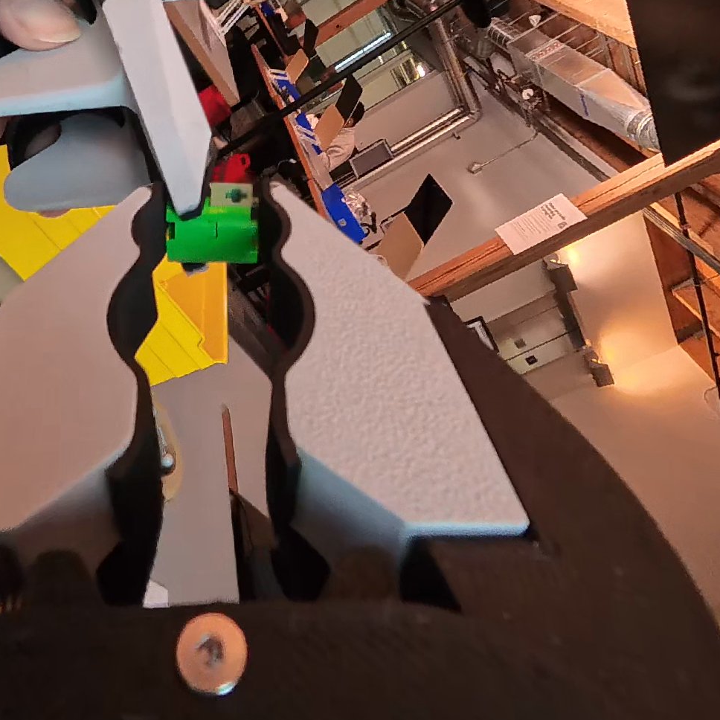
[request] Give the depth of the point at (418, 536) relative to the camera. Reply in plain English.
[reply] The point at (418, 536) sits 7.1 centimetres from the camera.
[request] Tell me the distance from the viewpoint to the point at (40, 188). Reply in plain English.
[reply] The image puts the point at (40, 188) at a depth of 15.7 centimetres.
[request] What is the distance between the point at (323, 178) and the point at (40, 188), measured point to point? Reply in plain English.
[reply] The point at (323, 178) and the point at (40, 188) are 354.2 centimetres apart.
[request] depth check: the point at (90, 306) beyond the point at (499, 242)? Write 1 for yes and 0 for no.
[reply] 0
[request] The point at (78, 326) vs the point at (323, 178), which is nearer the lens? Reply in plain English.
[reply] Comparing how far the point at (78, 326) and the point at (323, 178) are from the camera, the nearer is the point at (78, 326).
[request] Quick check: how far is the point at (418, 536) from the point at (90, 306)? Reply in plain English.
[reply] In the real scene, the point at (418, 536) and the point at (90, 306) are separated by 5.6 centimetres, point to point.
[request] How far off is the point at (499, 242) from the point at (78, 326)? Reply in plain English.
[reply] From the point at (78, 326) to the point at (499, 242) it is 398.1 centimetres.
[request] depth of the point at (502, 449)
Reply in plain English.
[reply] The camera sees the point at (502, 449) at a depth of 8.1 centimetres.
